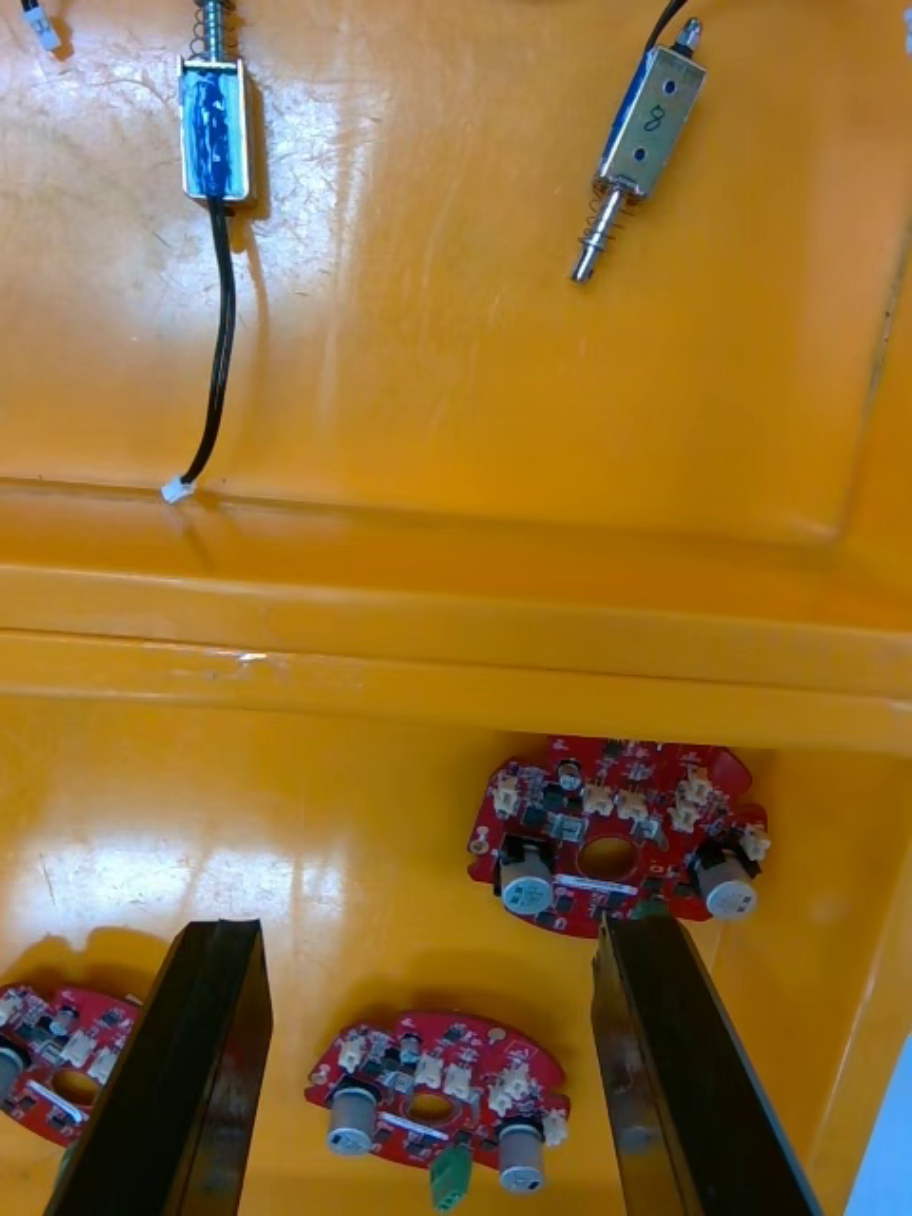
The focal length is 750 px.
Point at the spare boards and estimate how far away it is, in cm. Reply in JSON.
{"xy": [608, 840], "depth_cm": 24.2}
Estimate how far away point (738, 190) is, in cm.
19.5
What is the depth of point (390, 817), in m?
0.244
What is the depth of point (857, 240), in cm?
19.9
